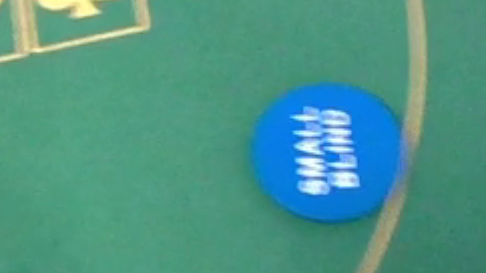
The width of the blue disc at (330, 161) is 4.9cm.
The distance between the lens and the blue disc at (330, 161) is 25.3cm.
